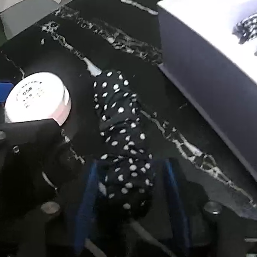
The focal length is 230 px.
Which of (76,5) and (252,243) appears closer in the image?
(252,243)

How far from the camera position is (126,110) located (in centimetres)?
14.3

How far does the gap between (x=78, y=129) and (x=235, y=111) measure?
10.5cm

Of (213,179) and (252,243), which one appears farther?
(213,179)

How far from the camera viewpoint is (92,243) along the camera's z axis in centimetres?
11.9

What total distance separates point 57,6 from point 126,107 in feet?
2.606

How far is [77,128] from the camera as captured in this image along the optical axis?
16.2 cm

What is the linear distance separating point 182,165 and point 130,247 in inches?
2.24

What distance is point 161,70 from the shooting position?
178 millimetres

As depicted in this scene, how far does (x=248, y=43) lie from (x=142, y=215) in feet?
0.535

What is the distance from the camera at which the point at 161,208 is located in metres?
0.124

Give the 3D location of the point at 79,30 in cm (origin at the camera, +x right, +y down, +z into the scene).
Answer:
(-5.3, -10.4, 22.9)

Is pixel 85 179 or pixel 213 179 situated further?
pixel 213 179

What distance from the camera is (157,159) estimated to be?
14.0cm

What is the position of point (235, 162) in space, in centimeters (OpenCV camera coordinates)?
(6.4, 2.2, 12.9)

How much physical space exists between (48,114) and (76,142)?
2.6 cm

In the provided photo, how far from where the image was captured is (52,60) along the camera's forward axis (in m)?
0.209

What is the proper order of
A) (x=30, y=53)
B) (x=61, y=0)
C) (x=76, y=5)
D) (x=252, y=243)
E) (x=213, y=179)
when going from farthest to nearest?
(x=61, y=0) > (x=76, y=5) > (x=30, y=53) > (x=213, y=179) > (x=252, y=243)

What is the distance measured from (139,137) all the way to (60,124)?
2.37 inches

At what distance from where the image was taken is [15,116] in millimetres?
150

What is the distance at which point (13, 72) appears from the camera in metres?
0.212

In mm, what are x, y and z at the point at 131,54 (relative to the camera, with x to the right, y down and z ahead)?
(2, -64, 194)

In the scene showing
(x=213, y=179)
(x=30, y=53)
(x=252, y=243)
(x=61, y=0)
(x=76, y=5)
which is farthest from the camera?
(x=61, y=0)
